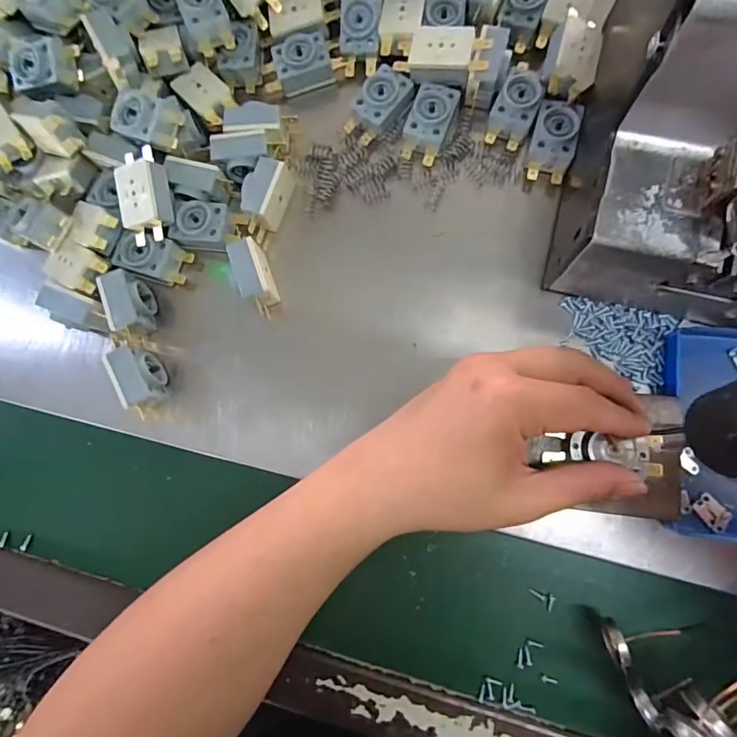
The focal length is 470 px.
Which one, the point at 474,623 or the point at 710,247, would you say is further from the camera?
the point at 474,623

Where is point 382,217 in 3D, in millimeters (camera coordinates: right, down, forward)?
(9, -101, 310)

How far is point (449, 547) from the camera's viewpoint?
0.293m

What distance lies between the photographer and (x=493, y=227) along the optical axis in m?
0.306

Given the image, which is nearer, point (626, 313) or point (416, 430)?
point (416, 430)

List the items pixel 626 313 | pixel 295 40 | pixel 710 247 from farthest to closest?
1. pixel 295 40
2. pixel 626 313
3. pixel 710 247

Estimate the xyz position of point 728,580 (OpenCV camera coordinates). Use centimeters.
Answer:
(19.5, 11.5, 25.3)

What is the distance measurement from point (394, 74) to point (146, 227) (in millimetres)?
185

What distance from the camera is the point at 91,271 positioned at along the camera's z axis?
0.292 meters

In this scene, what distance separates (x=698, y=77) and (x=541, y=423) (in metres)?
0.149

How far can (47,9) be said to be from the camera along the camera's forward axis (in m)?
0.300

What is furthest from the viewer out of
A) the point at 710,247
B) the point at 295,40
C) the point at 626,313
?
the point at 295,40

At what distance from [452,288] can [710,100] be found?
0.155m

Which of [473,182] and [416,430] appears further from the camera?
[473,182]

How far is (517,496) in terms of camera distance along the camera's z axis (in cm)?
22.1

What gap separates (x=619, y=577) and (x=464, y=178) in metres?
0.266

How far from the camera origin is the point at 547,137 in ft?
0.926

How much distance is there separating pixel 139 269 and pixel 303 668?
0.272 m

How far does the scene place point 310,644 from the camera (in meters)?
0.291

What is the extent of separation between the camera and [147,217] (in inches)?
11.34

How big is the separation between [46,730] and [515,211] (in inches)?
15.42

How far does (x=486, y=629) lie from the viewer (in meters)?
0.285

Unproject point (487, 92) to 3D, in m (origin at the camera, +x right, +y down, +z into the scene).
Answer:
(0.075, -0.173, 0.292)
